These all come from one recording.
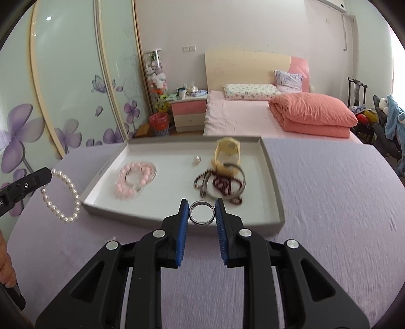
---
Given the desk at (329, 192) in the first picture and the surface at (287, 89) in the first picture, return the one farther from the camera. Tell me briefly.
The surface at (287, 89) in the first picture lies farther out.
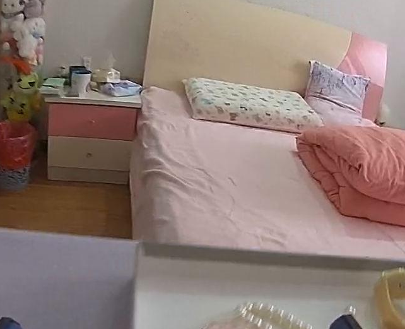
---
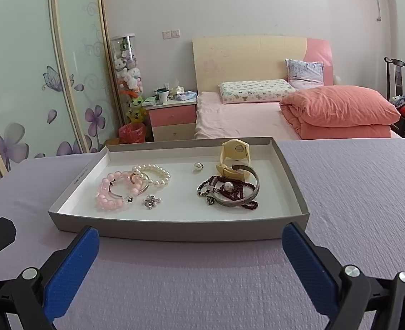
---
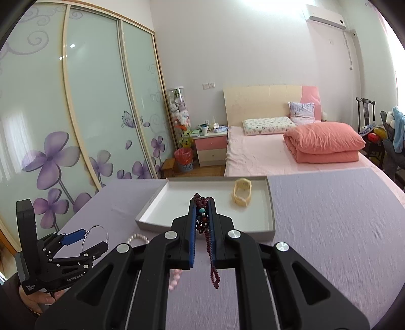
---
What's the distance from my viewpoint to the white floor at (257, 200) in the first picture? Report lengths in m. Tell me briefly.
The white floor at (257, 200) in the first picture sits about 0.222 meters away.
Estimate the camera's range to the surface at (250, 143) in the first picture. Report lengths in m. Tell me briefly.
The camera is 0.319 meters from the surface at (250, 143) in the first picture.
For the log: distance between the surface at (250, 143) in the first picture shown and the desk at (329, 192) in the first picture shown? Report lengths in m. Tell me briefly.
That's roughly 0.193 meters.
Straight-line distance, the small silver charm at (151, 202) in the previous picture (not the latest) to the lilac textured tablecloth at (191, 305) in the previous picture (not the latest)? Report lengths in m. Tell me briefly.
Roughly 0.161 meters.
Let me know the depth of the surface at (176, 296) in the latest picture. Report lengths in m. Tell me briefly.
Approximately 0.195 meters.
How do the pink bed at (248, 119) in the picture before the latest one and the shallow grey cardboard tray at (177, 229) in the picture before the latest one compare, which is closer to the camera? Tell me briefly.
The shallow grey cardboard tray is closer.
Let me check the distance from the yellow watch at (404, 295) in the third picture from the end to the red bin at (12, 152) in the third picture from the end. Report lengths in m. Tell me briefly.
That's roughly 1.709 meters.
